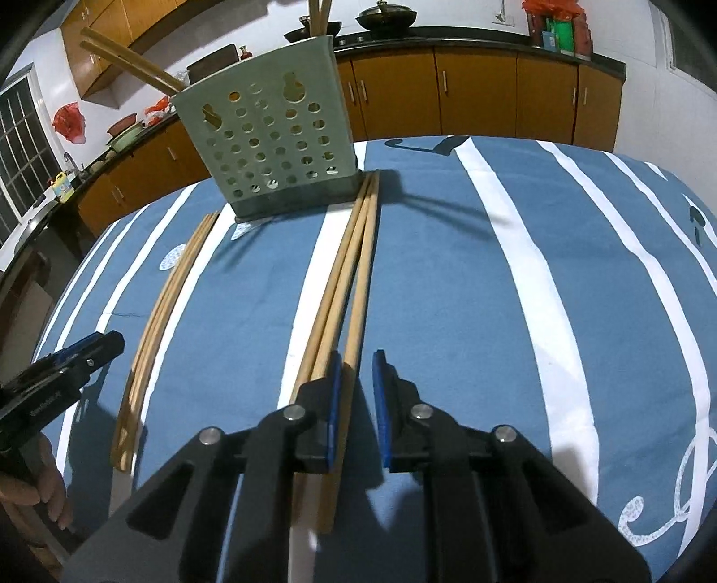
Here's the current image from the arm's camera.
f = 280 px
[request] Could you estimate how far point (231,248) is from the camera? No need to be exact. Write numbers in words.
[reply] Two hundred twenty-six millimetres.
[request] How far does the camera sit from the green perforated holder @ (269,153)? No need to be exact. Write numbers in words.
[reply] One hundred ninety-five millimetres.
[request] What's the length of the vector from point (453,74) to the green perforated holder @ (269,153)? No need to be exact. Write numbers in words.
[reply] One thousand two hundred fifty-five millimetres.
